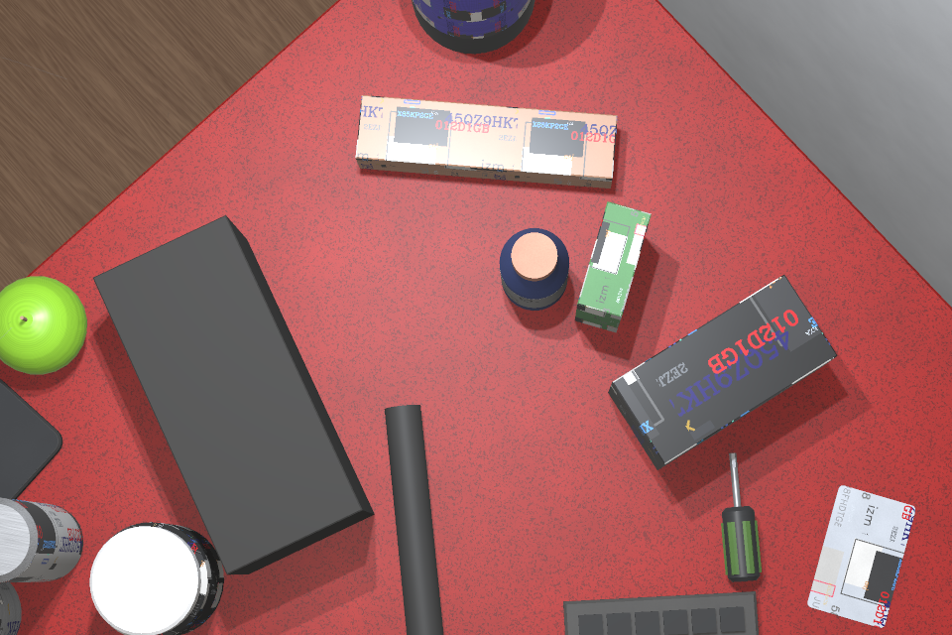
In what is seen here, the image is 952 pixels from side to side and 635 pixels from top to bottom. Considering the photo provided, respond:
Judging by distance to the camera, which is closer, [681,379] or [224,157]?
[681,379]

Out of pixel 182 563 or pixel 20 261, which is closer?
pixel 182 563

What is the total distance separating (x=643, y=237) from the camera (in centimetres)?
129.1

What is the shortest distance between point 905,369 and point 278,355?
0.433 metres

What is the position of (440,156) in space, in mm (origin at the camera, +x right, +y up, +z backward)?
(-24, 110, -1354)

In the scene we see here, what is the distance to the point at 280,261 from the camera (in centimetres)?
138.5

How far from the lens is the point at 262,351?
127.8cm

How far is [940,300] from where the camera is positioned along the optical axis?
1.368 metres

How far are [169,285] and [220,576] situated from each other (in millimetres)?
205

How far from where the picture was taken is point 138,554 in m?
1.268

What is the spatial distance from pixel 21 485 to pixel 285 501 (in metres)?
0.214

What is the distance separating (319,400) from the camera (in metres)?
1.350

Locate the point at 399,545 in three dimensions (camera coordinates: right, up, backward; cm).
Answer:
(-5.2, -15.4, -133.9)

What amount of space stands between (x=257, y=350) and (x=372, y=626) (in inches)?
8.47

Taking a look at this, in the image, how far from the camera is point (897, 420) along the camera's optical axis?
1358 millimetres

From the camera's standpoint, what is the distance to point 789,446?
1.358 meters

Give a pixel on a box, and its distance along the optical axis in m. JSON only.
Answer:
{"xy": [721, 372], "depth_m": 1.288}

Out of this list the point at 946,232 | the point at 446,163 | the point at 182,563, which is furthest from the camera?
the point at 946,232
